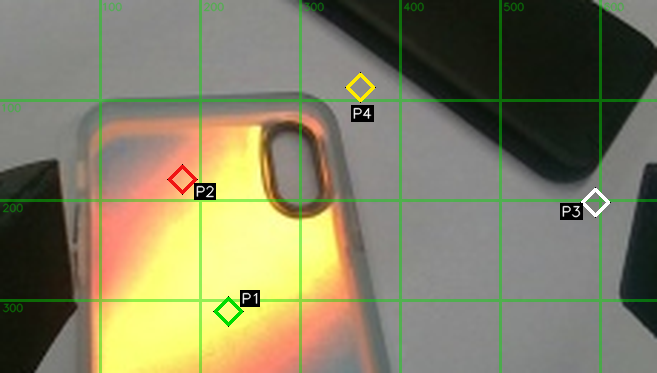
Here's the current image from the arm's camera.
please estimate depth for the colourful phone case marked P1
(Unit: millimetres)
162 mm
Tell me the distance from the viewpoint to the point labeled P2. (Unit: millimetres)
176 mm
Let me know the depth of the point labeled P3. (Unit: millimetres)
206 mm
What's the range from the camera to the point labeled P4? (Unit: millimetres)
206 mm
